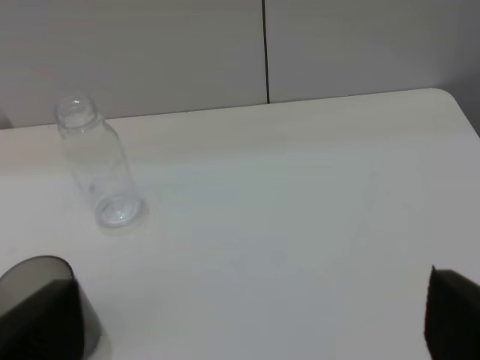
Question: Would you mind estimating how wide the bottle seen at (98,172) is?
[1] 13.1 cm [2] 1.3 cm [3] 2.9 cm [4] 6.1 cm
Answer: [4]

